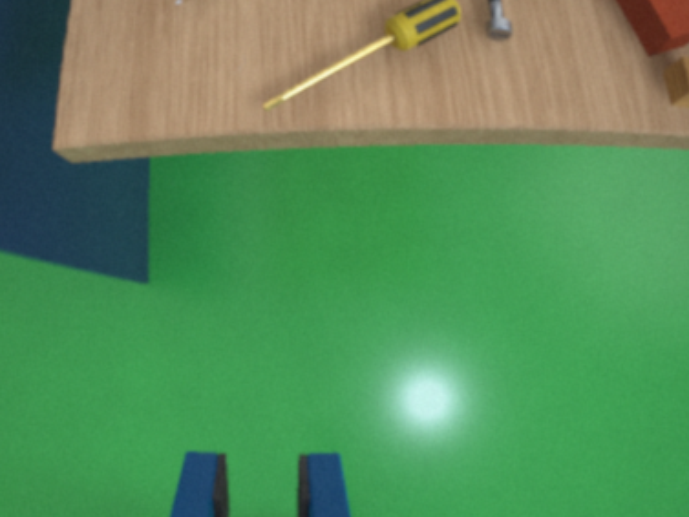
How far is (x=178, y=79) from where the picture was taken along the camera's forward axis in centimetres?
24.7

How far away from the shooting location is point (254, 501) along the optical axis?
1.104 m

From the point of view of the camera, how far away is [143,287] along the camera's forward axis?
113.6cm

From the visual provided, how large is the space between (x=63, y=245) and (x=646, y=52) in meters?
0.749

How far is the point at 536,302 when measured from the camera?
3.968ft

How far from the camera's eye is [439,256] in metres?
1.201

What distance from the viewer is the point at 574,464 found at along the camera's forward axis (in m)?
1.174

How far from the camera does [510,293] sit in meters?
1.206

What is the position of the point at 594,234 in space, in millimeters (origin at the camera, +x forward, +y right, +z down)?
(1243, 656, -56)

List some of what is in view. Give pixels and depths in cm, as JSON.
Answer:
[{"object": "bolt", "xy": [498, 24], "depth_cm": 25.0}, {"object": "screwdriver", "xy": [399, 37], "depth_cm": 24.3}]

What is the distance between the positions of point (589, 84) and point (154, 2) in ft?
0.833

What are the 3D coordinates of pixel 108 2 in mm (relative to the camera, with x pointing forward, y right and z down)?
(250, -132, -149)

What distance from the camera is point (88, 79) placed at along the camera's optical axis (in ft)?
0.799
